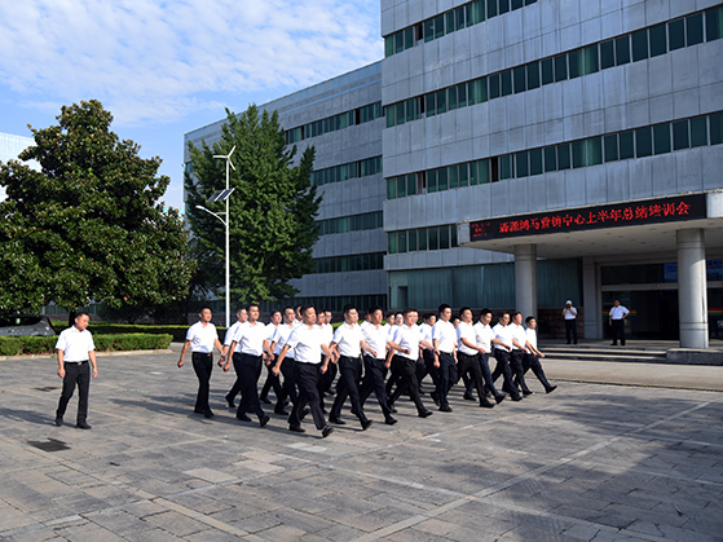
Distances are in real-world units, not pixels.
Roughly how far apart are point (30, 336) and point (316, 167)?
28315 millimetres

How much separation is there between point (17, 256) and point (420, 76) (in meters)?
22.4

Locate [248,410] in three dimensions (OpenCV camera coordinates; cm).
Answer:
(-198, 246, 1079)

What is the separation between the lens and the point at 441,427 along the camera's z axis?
9.51m

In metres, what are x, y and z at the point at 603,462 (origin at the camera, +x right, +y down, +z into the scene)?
(2.83, 2.24, 7.16)

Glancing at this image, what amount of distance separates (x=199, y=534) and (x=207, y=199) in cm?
2959

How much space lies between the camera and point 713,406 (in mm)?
11195

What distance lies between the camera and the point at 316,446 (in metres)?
8.22

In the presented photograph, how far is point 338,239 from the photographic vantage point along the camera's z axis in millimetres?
47608

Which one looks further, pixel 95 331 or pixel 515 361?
pixel 95 331

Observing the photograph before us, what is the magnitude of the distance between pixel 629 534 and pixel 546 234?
1786 centimetres

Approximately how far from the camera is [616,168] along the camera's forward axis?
2653 cm

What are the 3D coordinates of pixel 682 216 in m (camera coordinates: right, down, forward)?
(9.63, -1.63, 18.34)

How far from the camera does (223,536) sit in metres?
4.88

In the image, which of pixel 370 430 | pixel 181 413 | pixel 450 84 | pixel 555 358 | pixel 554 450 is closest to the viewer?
pixel 554 450

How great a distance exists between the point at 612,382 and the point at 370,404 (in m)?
6.76

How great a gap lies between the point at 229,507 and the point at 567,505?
121 inches

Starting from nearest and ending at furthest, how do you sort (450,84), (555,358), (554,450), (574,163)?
(554,450)
(555,358)
(574,163)
(450,84)

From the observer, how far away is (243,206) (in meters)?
32.8

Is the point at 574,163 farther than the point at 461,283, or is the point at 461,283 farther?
the point at 461,283

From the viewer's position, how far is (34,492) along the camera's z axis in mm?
6110

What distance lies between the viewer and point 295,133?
51.0 metres

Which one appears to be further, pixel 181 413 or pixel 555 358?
pixel 555 358
